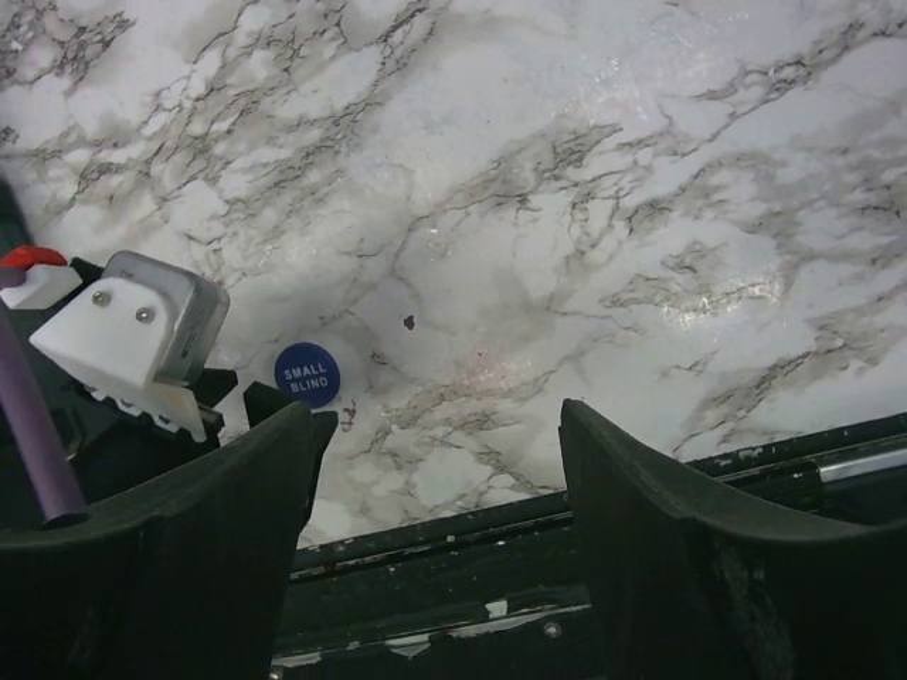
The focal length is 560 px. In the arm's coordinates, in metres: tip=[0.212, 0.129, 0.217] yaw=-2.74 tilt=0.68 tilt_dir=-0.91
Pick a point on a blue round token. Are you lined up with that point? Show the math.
Blue round token: at (306, 374)
Going straight down, the gripper lands at: (519, 304)
Gap right in the picture ≈ -0.146 m
Gap up in the picture ≈ -0.050 m
Picture right, in the arm's axes = (cos(yaw), sin(yaw)) = (cos(-2.74), sin(-2.74)) = (-0.920, -0.391)
Picture up, in the arm's axes = (-sin(yaw), cos(yaw)) = (0.391, -0.920)
Move = gap right * picture right + gap up * picture up = -0.146 * (-0.920, -0.391) + (-0.050) * (0.391, -0.920) = (0.115, 0.103) m
Target = tip + move = (0.212, 0.129) + (0.115, 0.103) = (0.327, 0.232) m
Length of the move = sqrt(0.115^2 + 0.103^2) = 0.154 m
Lined up (within 0.02 m)? 0.154 >= 0.02, so no
